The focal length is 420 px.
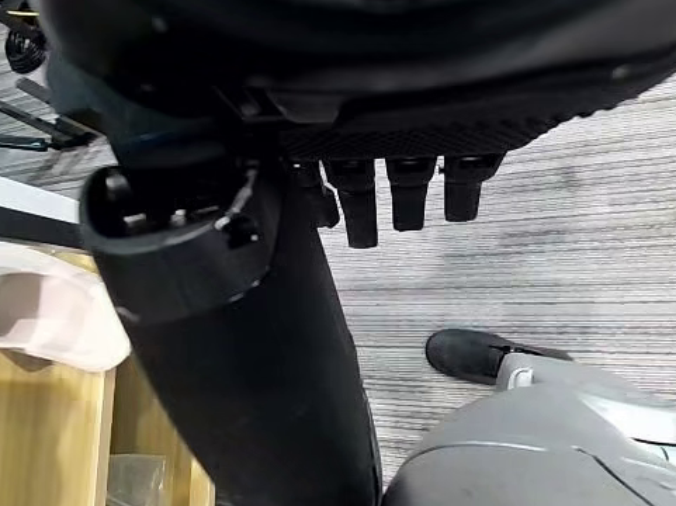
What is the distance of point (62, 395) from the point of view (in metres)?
0.45

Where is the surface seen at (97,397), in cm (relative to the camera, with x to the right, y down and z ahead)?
(-24.1, 14.4, 43.6)

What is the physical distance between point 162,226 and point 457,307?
56.8 centimetres

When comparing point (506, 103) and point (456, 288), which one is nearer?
point (506, 103)

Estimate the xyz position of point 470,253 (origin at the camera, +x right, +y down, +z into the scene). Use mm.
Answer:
(189, 0, 599)

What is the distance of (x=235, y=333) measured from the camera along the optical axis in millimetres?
64

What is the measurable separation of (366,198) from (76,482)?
1.502 ft

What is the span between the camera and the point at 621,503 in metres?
0.08

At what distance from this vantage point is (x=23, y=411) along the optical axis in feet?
1.54

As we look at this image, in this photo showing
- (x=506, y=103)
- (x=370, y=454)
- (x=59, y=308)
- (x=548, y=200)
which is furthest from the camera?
(x=548, y=200)

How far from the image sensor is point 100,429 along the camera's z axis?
0.43 meters

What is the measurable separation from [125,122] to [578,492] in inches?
4.23

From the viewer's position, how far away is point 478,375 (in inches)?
21.95

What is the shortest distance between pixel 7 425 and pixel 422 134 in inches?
23.10

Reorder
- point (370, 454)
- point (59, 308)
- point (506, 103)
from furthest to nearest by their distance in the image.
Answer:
point (59, 308), point (370, 454), point (506, 103)

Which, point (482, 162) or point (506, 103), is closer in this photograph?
point (506, 103)

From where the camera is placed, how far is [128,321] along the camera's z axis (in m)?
0.06

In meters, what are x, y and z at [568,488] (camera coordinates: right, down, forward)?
(0.049, 0.050, 0.088)

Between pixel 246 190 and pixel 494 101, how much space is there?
0.04m

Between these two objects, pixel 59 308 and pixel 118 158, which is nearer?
pixel 118 158

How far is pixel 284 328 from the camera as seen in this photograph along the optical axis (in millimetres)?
67

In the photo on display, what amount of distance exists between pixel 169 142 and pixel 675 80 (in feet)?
2.29

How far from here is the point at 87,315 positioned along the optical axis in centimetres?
41.1
